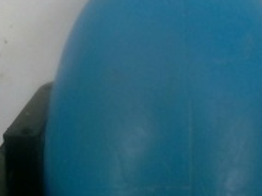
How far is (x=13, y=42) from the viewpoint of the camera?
21.2 centimetres

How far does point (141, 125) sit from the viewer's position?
0.218ft

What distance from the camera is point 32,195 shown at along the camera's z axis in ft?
0.253

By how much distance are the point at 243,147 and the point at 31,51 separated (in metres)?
0.179

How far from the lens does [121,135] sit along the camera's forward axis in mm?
66

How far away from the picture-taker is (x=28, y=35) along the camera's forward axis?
0.210 meters

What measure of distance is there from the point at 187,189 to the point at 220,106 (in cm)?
1.8

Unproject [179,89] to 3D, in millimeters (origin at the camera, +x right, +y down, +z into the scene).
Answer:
(10, -2, 68)

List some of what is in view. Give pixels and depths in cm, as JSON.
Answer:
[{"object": "blue bottle", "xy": [178, 106], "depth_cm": 6.7}]

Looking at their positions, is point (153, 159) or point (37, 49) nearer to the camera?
point (153, 159)

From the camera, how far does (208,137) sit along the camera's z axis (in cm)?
6.5

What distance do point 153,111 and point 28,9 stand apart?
16.6 centimetres

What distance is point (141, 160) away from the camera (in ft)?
0.212

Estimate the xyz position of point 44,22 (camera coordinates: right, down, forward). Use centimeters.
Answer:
(-5.8, -5.1, 20.7)

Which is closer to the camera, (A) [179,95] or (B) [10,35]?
(A) [179,95]

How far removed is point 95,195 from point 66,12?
16.2cm

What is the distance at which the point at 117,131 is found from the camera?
0.067m
